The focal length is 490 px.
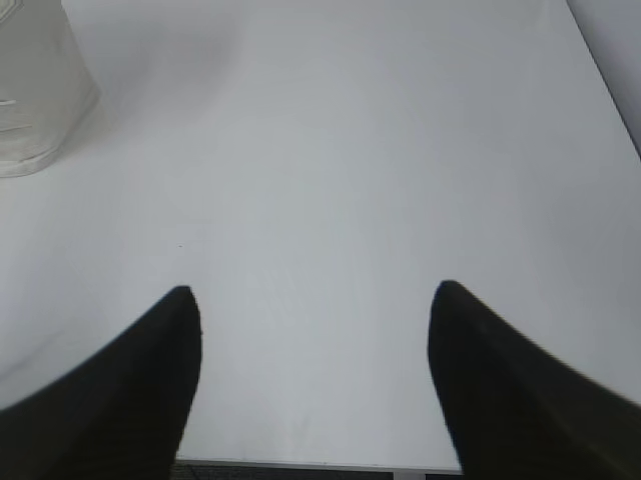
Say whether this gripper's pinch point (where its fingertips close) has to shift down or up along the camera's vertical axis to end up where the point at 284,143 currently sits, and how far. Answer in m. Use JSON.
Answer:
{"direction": "up", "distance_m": 0.093}

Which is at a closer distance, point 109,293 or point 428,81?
point 109,293

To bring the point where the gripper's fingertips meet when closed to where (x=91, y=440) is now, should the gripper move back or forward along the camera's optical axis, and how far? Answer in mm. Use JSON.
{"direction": "back", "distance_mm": 56}

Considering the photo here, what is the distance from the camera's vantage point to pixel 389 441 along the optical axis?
0.281m

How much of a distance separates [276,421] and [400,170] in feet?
0.717

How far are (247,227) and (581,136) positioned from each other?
300 millimetres

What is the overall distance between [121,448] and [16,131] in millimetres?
364

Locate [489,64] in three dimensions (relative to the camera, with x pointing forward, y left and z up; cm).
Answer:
(49.4, -16.7, 15.8)

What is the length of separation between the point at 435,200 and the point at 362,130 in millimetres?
96

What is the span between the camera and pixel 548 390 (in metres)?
0.074

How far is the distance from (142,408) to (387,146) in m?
0.363

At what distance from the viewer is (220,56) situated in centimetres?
49.6

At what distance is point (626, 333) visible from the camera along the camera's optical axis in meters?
0.323

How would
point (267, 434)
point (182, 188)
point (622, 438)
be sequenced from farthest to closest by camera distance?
point (182, 188) → point (267, 434) → point (622, 438)

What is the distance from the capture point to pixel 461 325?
0.322 ft

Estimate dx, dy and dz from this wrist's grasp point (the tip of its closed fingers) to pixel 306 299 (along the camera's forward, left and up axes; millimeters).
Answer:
(213, 9, -27)

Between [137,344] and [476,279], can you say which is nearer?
[137,344]

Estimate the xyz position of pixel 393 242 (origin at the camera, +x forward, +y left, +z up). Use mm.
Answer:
(363, -52, -15)

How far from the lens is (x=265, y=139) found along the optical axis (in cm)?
42.6

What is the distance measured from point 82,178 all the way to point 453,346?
1.216 feet

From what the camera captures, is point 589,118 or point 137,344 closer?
point 137,344

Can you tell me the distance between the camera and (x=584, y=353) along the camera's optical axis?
31.4cm

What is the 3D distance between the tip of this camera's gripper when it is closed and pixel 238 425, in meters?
0.194

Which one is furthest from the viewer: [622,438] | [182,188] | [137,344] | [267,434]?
[182,188]

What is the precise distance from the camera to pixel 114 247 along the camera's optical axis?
0.357 m

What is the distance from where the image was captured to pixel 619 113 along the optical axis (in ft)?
1.526

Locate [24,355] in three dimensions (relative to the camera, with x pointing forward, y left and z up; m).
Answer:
(0.308, 0.185, -0.083)
